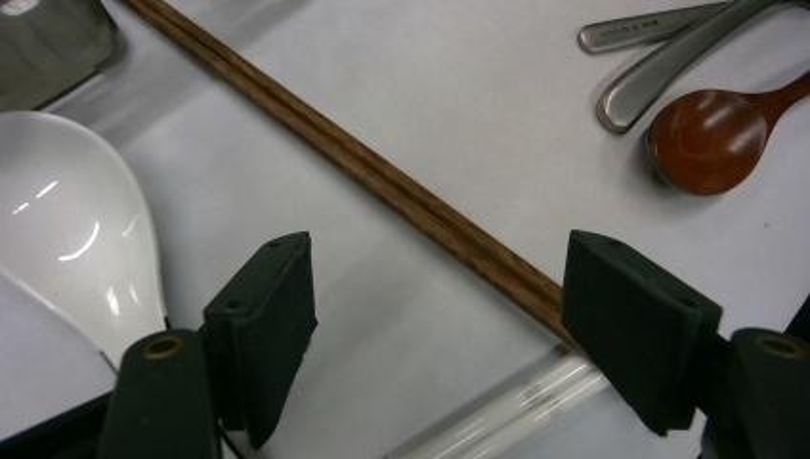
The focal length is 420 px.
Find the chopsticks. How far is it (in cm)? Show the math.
Pixel: (383, 180)
Endpoints: (349, 175), (369, 149)
Apparent size = √((369 − 349)² + (175 − 149)²) = 33 px
Real size ≈ 1.2 cm
Distance from the camera = focal length × real size / apparent size = 420 × 1.2 / 33 = 15.3 cm
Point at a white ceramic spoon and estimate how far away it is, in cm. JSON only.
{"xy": [73, 230], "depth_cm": 11.8}
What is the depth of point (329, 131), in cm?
14.9
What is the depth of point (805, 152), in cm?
18.8
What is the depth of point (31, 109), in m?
0.128
